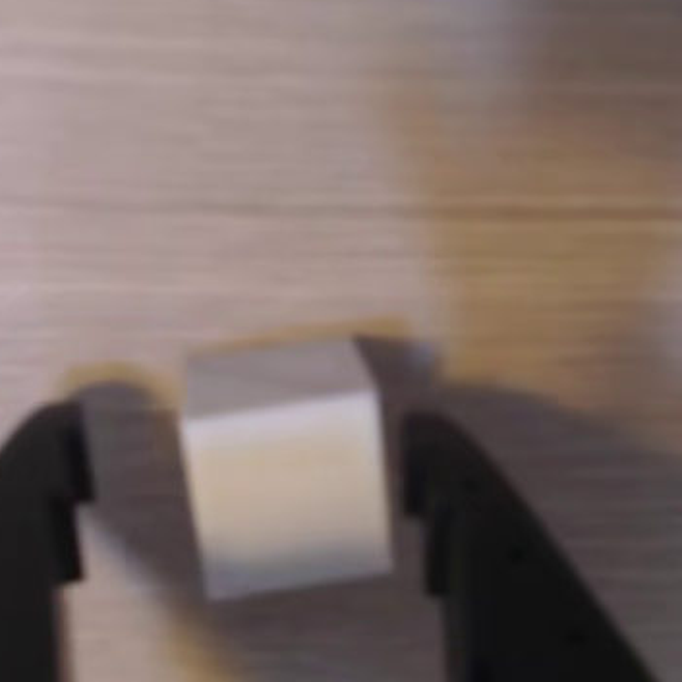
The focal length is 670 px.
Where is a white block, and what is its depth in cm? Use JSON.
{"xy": [283, 429], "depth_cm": 9.7}
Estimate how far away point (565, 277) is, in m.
0.12
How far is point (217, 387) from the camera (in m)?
0.10
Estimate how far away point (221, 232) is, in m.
0.11
